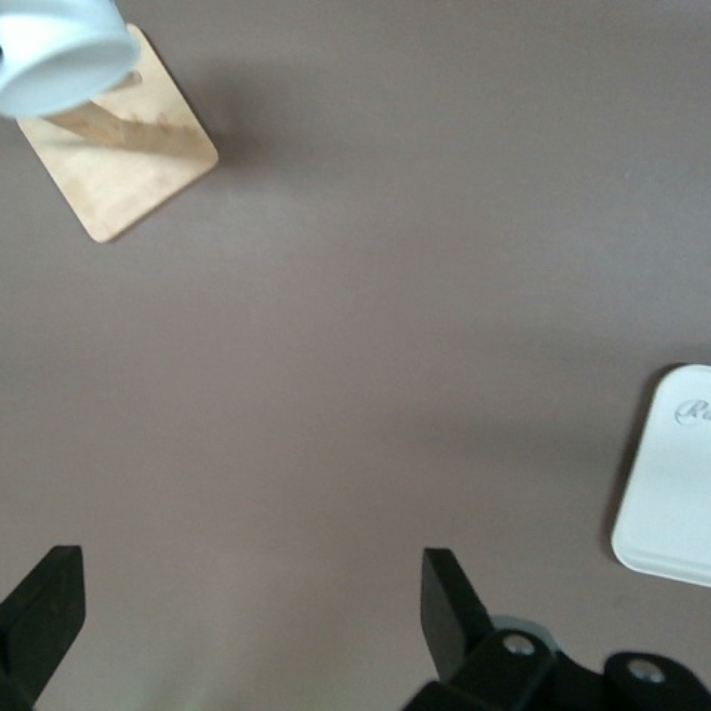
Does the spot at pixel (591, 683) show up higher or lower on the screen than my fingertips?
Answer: lower
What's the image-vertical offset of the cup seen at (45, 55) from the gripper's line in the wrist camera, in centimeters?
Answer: up: 21.3
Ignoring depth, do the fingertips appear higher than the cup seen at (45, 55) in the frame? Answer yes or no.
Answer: no
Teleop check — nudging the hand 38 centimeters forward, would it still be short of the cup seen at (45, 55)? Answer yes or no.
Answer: no
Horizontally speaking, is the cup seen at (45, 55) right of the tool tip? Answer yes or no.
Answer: no
